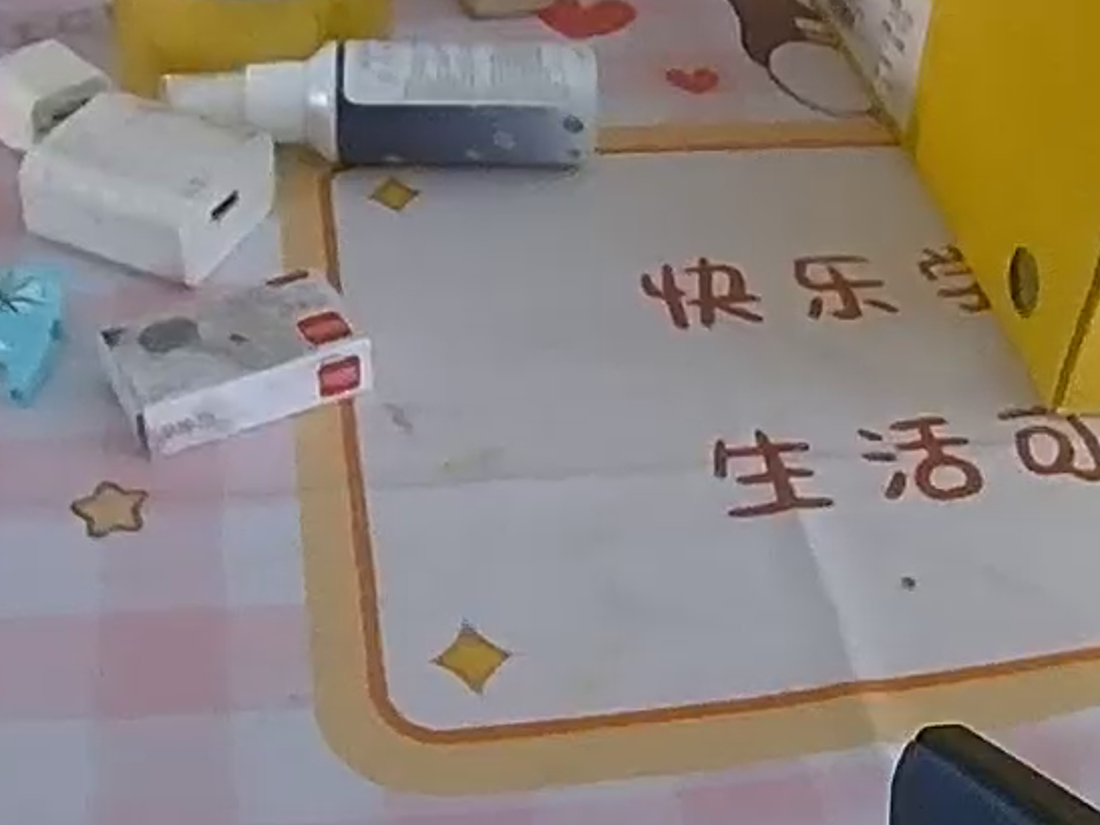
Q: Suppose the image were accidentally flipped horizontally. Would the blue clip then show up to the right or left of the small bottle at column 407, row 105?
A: right
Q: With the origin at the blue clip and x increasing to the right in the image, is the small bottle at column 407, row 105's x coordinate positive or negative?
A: positive
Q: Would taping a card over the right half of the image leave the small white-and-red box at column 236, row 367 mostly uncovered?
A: yes
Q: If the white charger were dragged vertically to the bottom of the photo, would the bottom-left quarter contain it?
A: yes
